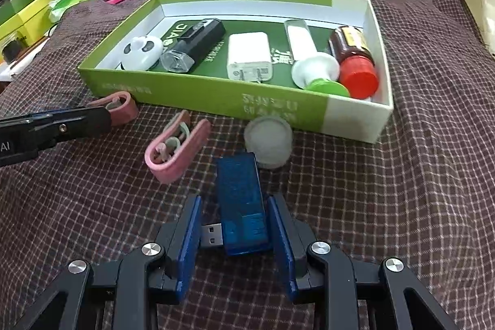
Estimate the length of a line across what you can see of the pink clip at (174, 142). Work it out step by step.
Real size: about 2.5 cm
Edges: (163, 132), (193, 159)
Size in the image = sqrt((193 - 163)^2 + (159 - 132)^2) = 40 px
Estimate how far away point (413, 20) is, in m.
0.221
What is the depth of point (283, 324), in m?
0.088
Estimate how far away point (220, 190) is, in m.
0.123
